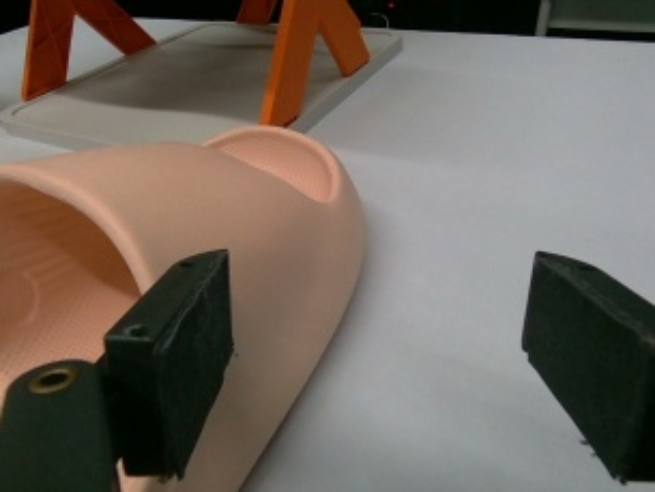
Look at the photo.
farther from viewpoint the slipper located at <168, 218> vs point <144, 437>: The slipper located at <168, 218>.
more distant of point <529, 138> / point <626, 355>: Point <529, 138>.
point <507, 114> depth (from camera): 30.5 cm.
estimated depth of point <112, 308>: 18.0 cm.
